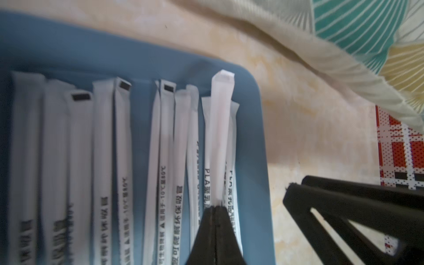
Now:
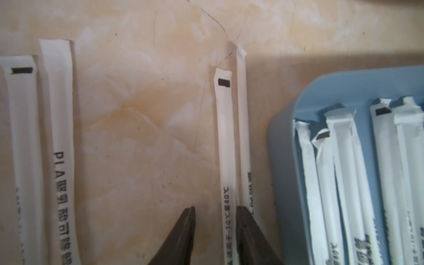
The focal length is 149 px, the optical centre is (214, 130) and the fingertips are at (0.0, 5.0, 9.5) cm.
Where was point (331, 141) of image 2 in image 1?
[92, 105]
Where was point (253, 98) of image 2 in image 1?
out of view
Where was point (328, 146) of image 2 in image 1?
[87, 109]
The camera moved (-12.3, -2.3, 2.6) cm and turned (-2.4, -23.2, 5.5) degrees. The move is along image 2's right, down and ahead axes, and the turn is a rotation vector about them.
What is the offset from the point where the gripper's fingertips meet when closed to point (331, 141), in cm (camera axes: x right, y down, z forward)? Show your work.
In image 1: (92, 105)
Lens distortion: small
With the camera's turn undone = (92, 105) rotated by (2.4, 23.2, -5.5) degrees = (169, 111)
Shift in x = 169 − 331 = -162 px
Pixels from centre = 169 − 214 = -45 px
Depth = (focal length × move right − pixels from centre × move ahead) ÷ shift = (149 × (-12.3) − (-45) × 2.6) ÷ (-162) = (-1832.7 − (-117)) ÷ (-162) = -1715.7 ÷ (-162) = 10.6 cm
Right of the camera = (x − centre x) × depth ÷ focal length = (331 − 214) × 10.6 ÷ 149 = 8.3 cm
Down from the camera = (y − centre y) × depth ÷ focal length = (141 − 130) × 10.6 ÷ 149 = 0.8 cm
From the fingertips = (right, down, depth) − fingertips = (8.3, 0.8, 10.6) − (0.0, 5.0, 9.5) = (8.3, -4.2, 1.1) cm
Between the fingers? no
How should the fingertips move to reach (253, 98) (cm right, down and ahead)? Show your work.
In image 1: out of view, so can't triangulate
Depth by eye ≈ 11.0 cm
Right of the camera ≈ 2.9 cm
Down from the camera ≈ -2.2 cm
From the fingertips = (right, down, depth) − fingertips = (2.9, -2.2, 11.0) − (0.0, 5.0, 9.5) = (2.9, -7.2, 1.5) cm
Between the fingers? no
